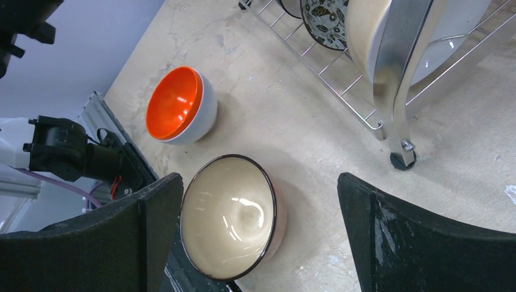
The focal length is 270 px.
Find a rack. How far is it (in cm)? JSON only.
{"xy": [395, 106], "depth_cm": 15.1}
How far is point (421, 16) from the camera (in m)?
0.106
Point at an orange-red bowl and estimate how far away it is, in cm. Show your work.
Pixel: (174, 101)
Opposite edges: (156, 138), (192, 68)
Apparent span = √((192 − 156)² + (138 − 68)²) = 79 px
Physical span ≈ 11.2 cm
Distance from the camera = focal length × physical span / apparent span = 270 × 11.2 / 79 = 38.3 cm
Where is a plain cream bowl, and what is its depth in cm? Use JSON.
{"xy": [233, 208], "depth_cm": 34.6}
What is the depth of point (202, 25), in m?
0.522
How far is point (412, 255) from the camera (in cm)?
7.6
